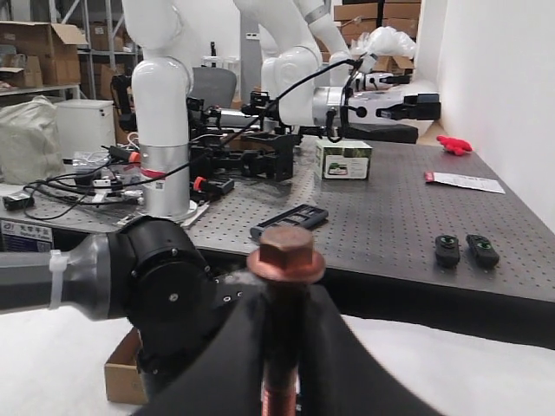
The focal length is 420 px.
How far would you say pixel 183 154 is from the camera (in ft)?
2.771

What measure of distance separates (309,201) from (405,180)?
0.373 metres

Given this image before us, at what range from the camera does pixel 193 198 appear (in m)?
0.953

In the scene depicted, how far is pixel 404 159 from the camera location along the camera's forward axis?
148.7 centimetres

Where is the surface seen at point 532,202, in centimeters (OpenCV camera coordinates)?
(62.8, 3.6, 106.2)

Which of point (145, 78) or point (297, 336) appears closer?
point (297, 336)

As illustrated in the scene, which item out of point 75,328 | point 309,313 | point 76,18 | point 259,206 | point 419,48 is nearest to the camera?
point 309,313

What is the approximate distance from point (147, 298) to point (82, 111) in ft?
11.486

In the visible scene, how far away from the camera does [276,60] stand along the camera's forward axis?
79.4cm

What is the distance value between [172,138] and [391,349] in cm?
53.8

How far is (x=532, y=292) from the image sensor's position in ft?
2.212

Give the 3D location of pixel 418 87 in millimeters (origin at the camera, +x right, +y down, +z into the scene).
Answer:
(827, -606, 2554)

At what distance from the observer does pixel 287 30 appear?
824mm

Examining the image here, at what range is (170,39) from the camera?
79.4cm

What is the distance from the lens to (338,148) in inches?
46.67

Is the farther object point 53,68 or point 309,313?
point 53,68

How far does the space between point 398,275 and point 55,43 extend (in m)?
3.466

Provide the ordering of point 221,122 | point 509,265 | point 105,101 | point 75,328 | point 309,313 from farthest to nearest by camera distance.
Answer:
point 105,101
point 221,122
point 509,265
point 75,328
point 309,313

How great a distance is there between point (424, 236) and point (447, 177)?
0.485m

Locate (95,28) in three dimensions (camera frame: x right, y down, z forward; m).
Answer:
(-2.054, -1.767, 4.679)

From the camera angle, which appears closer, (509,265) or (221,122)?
(509,265)

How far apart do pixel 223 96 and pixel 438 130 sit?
55.59 inches

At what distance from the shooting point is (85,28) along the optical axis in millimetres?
4529
